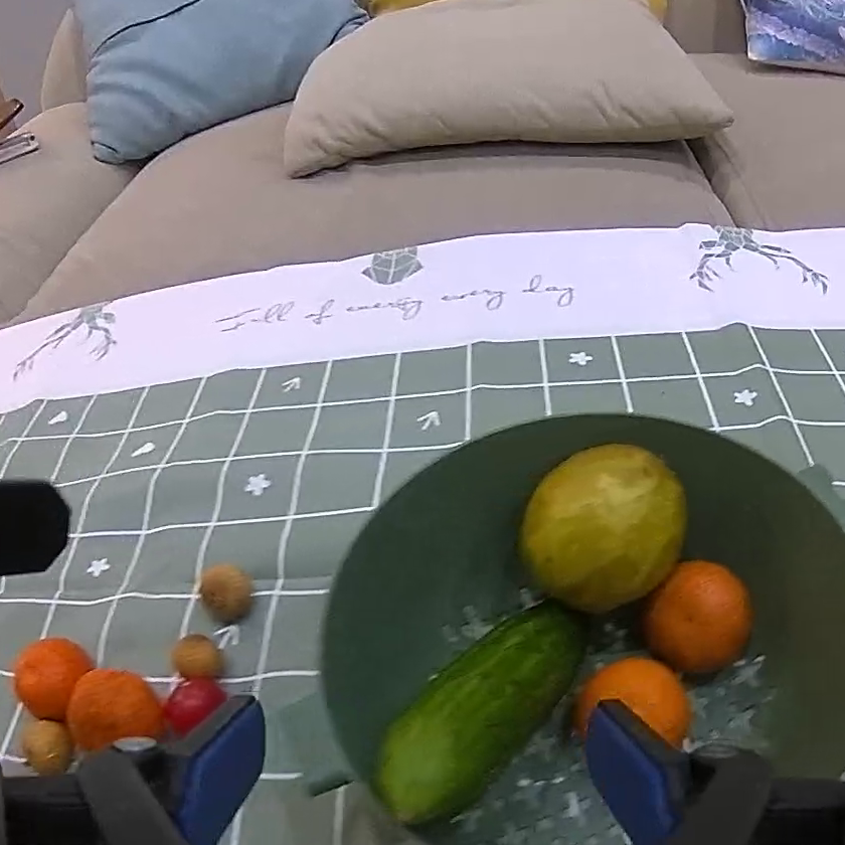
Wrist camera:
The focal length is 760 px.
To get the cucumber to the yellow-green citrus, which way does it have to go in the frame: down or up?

up

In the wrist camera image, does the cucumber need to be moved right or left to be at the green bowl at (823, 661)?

right

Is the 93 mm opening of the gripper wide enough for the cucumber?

yes

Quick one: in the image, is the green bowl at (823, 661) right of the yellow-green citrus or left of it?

right

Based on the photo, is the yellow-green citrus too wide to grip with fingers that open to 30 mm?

yes

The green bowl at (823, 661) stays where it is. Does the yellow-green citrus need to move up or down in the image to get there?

down

